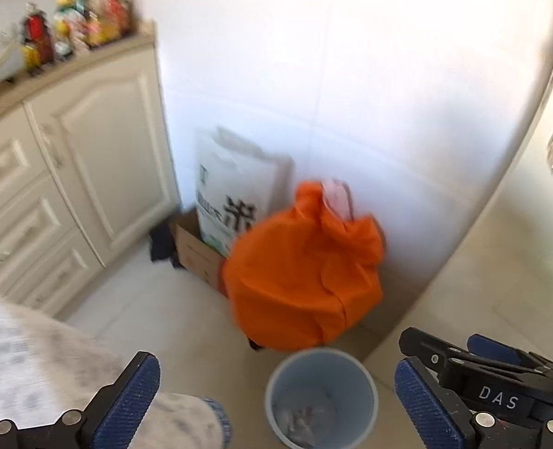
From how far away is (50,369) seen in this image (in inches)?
5.01

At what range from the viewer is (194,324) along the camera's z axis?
0.855 meters

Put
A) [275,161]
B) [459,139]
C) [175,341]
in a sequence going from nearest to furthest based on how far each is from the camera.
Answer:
1. [459,139]
2. [275,161]
3. [175,341]

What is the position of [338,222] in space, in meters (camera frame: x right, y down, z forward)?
(0.128, -0.005, 0.588)

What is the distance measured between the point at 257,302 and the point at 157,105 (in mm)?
679

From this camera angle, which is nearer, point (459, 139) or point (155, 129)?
point (459, 139)

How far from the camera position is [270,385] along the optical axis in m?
0.499

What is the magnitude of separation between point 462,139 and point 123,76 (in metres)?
0.808

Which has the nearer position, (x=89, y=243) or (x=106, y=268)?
(x=89, y=243)

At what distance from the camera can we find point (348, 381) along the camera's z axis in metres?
0.584

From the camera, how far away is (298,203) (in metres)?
0.596

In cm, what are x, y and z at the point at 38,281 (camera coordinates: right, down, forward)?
(-72.5, 13.5, 64.3)

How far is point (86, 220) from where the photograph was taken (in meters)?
0.751

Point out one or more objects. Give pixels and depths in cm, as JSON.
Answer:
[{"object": "blue bin", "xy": [321, 398], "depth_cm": 65.5}]

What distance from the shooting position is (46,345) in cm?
15.5

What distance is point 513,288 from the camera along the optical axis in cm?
34.2

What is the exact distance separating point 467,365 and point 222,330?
2.727 ft

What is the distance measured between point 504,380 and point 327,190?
0.524m
